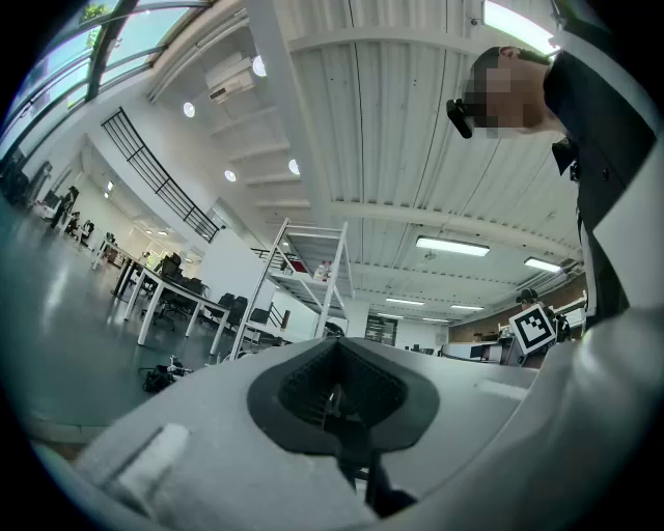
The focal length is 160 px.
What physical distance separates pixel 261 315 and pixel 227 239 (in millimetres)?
3900

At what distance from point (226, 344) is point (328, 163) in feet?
13.416

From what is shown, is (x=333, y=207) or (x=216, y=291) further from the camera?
(x=216, y=291)

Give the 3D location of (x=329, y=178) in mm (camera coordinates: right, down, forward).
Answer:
(-68, -1086, 1952)

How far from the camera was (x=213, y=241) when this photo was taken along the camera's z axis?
5625 millimetres

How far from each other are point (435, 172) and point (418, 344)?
6245 millimetres

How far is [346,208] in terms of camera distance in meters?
2.183

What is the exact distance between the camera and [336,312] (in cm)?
196.8

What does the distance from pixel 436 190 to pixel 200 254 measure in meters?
7.737

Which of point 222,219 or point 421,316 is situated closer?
point 421,316

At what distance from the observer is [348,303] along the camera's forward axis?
579.7 cm

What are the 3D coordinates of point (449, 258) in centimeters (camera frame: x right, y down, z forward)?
(232.5, -2.8, 275.2)

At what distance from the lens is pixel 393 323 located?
19.592 ft

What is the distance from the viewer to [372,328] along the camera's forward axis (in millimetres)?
5880

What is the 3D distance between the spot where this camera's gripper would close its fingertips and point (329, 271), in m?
1.098

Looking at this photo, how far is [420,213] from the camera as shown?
6.451 ft

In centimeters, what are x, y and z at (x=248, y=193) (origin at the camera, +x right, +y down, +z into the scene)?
(-432.0, -336.2, 695.9)

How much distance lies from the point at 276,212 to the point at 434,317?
8476mm

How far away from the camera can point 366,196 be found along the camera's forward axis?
2.077 metres

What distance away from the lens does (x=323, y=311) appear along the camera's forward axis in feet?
3.193

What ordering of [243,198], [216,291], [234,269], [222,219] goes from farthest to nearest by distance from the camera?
1. [243,198]
2. [222,219]
3. [234,269]
4. [216,291]

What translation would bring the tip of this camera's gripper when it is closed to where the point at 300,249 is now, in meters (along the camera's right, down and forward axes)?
(-0.363, -0.166, 1.495)

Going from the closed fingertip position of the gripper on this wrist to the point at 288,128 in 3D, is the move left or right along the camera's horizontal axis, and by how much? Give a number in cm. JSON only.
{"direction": "left", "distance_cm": 43.9}

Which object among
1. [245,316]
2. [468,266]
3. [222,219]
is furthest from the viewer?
[222,219]

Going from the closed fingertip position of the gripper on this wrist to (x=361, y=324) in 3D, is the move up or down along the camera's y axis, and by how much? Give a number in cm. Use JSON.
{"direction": "down", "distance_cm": 229.5}

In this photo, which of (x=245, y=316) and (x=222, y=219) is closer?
(x=245, y=316)

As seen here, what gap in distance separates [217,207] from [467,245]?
8.156m
